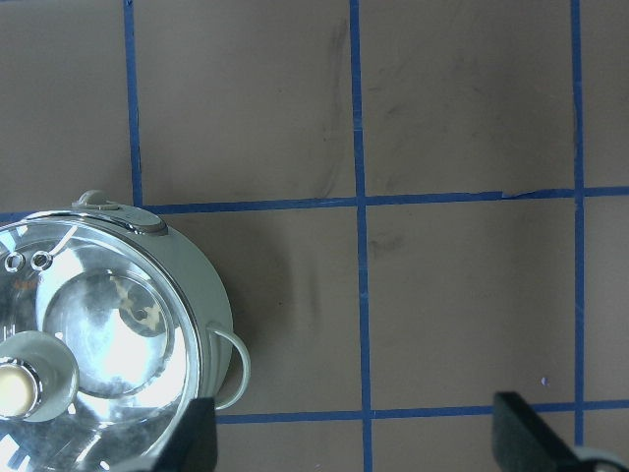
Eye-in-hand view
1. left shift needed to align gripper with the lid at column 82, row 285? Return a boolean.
True
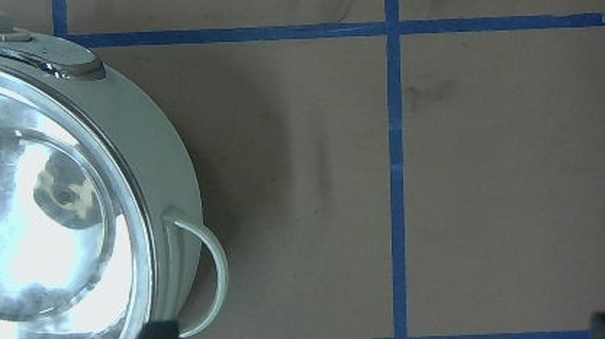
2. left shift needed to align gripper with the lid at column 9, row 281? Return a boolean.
True
